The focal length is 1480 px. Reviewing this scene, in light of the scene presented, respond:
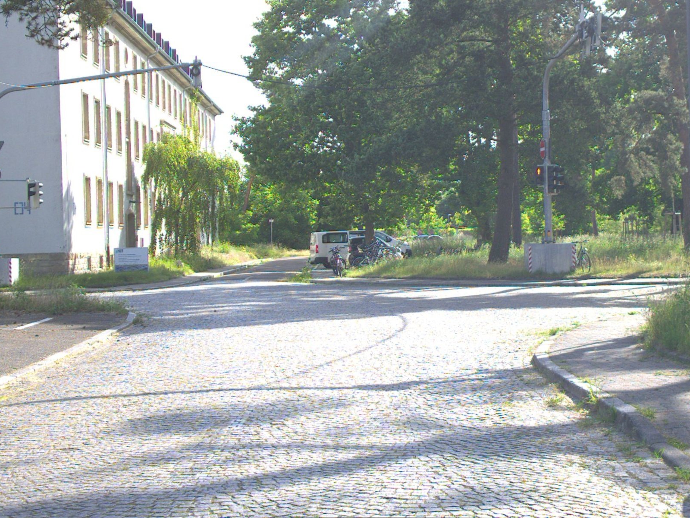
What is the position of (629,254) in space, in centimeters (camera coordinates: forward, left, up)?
(5232, -1010, 14)

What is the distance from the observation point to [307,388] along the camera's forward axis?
14919mm

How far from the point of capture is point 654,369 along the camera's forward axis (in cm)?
1533

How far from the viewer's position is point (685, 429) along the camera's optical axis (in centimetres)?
1099

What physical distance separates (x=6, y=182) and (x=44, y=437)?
1450 inches

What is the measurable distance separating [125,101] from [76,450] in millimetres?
59125

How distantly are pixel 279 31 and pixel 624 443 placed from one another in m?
59.1

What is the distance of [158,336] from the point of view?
2375 centimetres

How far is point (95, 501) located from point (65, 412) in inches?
191

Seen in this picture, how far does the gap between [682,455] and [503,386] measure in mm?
4996

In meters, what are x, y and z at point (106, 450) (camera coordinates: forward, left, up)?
(10.77, 1.73, -1.38)

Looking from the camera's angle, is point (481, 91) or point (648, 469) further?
point (481, 91)

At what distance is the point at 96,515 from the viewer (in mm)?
8322

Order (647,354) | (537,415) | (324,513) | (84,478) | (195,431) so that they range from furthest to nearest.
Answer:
(647,354) → (537,415) → (195,431) → (84,478) → (324,513)

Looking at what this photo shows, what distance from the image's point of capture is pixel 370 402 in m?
13.6

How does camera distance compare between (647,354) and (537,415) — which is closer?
(537,415)

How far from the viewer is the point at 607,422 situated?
12.0 meters

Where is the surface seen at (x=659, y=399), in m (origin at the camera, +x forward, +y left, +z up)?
(12.66, -2.70, -1.19)

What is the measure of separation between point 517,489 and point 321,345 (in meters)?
11.5

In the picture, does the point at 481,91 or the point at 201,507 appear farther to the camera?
the point at 481,91

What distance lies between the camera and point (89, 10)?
25.8 metres

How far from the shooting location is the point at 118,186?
66.5m

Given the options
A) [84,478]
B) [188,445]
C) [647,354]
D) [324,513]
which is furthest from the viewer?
[647,354]
